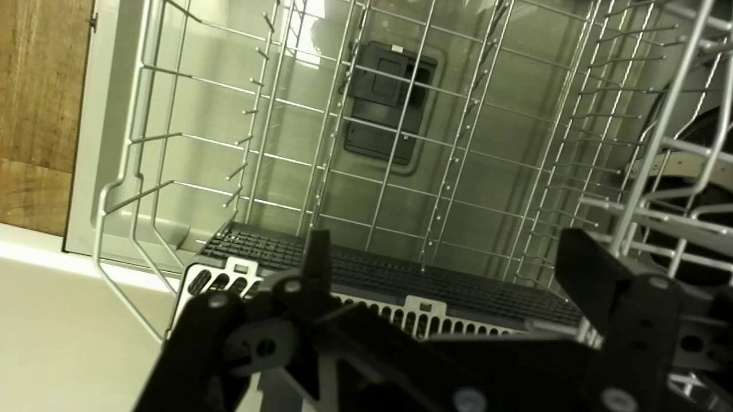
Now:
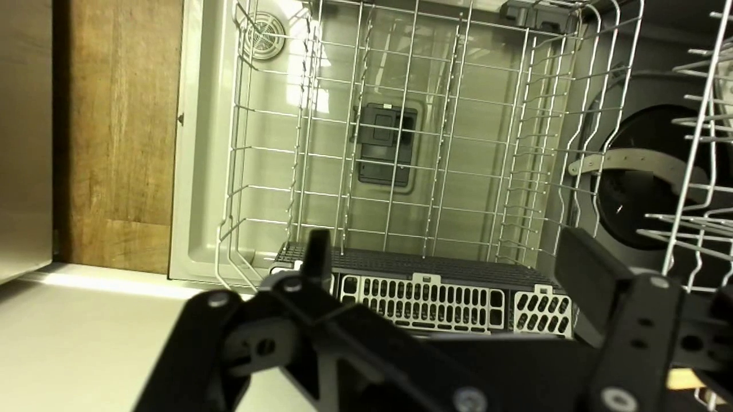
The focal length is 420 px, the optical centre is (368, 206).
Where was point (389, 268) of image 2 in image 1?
[371, 282]
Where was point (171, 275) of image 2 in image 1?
[67, 246]
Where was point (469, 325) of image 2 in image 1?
hidden
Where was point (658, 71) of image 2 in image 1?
out of view
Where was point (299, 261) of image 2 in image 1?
[233, 256]
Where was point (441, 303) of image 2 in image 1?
hidden
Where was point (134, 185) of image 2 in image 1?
[43, 117]
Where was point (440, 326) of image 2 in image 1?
hidden
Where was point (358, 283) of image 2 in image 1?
hidden
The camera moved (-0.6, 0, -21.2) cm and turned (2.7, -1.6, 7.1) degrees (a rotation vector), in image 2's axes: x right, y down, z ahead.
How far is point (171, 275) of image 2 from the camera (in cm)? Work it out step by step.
Match in image 1: (67, 246)
Lens distortion: small
With the camera's turn undone = (67, 246) rotated by (-2.7, 1.6, -7.1) degrees = (91, 301)
Shift in x = 91 - 171 = -80 px
Pixels from centre = 91 - 368 = -277 px
Depth = (focal length · move right - pixels from centre · move ahead) / shift = (420 · (-0.6) - (-277) · (-21.2)) / (-80) = (-252 - 5872.4) / (-80) = -6124.4 / (-80) = 76.6 cm
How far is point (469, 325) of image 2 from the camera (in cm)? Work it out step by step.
Match in image 1: hidden, so can't triangulate
Depth by eye ≈ 59.8 cm
